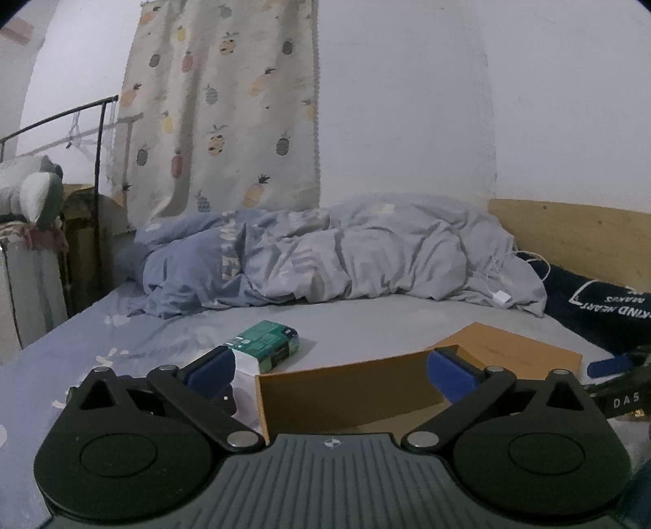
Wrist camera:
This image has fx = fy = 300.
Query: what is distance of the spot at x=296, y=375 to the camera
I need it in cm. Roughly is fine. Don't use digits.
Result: Thirty-three centimetres
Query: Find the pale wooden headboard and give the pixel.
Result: x=570, y=235
